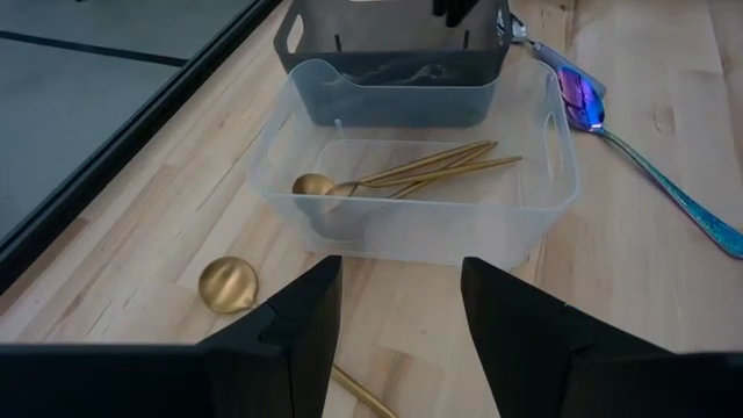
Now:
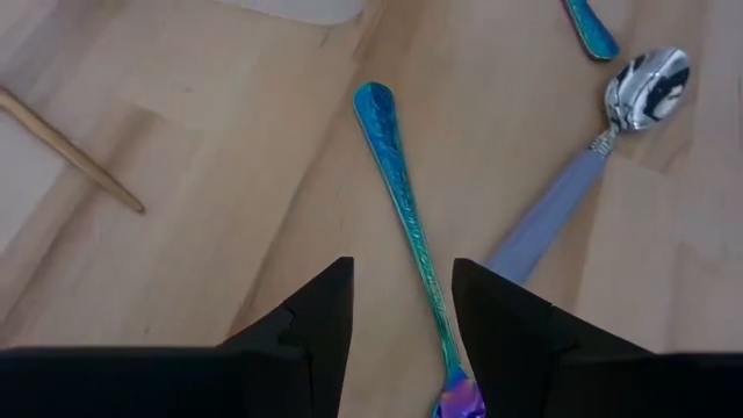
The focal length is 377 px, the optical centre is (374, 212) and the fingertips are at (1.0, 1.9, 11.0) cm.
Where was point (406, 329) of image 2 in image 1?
out of view
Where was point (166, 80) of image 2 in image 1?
[408, 327]
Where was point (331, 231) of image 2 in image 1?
out of view
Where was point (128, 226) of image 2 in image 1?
out of view
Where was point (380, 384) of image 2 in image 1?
out of view
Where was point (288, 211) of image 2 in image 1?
out of view
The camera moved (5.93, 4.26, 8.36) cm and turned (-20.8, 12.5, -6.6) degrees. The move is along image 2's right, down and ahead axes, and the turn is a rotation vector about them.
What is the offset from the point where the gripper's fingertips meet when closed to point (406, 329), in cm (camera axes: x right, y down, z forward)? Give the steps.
Match in image 1: out of view, so can't triangulate
Depth ≈ 15.9 cm
Right of the camera = (x - centre x) × depth / focal length = (406 - 374) × 15.9 / 377 = 1.3 cm
Down from the camera = (y - centre y) × depth / focal length = (329 - 212) × 15.9 / 377 = 4.9 cm
Offset = (right, down, depth) - fingertips = (1.3, 4.9, 15.9) - (1.0, 1.9, 11.0) = (0.3, 3.0, 4.9) cm
Between the fingers? no
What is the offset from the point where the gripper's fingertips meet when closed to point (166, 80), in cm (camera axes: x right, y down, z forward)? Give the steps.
Match in image 1: (408, 327)
Lens distortion: small
Corrected for the turn = (408, 327) rotated by (20.8, -12.5, 6.6) degrees = (320, 185)
Disparity in x = 320 - 166 = 154 px
Pixels from centre = 320 - 374 = -54 px
Depth = (focal length × move right - pixels from centre × move ahead) / disparity = (377 × 5.93 - (-54) × 8.36) / 154 = (2235.61 - (-451.44)) / 154 = 2687.05 / 154 = 17.4 cm
Right of the camera = (x - centre x) × depth / focal length = (166 - 374) × 17.4 / 377 = -9.6 cm
Down from the camera = (y - centre y) × depth / focal length = (80 - 212) × 17.4 / 377 = -6.1 cm
Offset = (right, down, depth) - fingertips = (-9.6, -6.1, 17.4) - (1.0, 1.9, 11.0) = (-10.6, -8.0, 6.4) cm
Between the fingers? no
